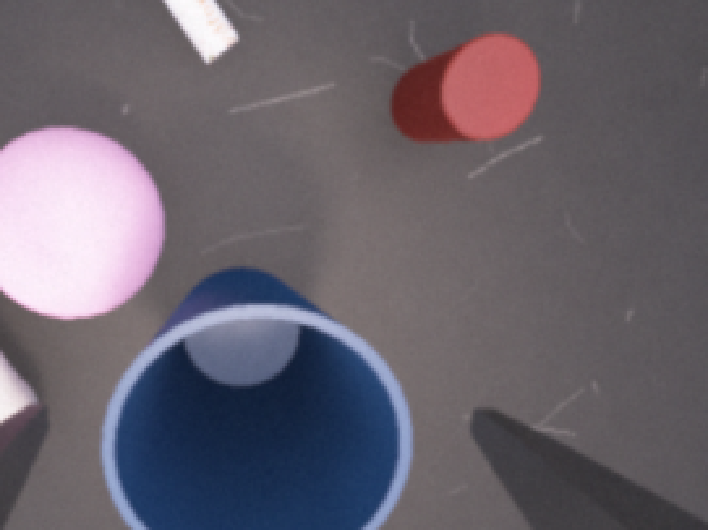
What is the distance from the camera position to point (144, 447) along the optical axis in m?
0.17

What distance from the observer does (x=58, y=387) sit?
24.2 cm

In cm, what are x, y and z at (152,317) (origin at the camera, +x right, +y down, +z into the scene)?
(-8.8, 2.3, 24.6)

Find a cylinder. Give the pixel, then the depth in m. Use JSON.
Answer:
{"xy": [468, 92], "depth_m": 0.200}

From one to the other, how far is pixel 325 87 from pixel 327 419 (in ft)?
0.43

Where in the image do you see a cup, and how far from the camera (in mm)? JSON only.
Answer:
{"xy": [254, 434], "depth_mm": 219}

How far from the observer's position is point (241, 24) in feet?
0.77

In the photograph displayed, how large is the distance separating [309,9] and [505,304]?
14.8 centimetres

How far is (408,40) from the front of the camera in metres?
0.25

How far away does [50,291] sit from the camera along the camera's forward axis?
0.581ft

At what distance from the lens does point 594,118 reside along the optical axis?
27.4 cm

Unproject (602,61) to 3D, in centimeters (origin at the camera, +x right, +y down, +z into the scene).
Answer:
(9.3, -7.7, 27.0)

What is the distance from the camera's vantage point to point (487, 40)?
0.20 metres

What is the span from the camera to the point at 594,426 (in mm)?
304

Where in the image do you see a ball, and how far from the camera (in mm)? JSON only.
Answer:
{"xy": [66, 223], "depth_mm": 171}
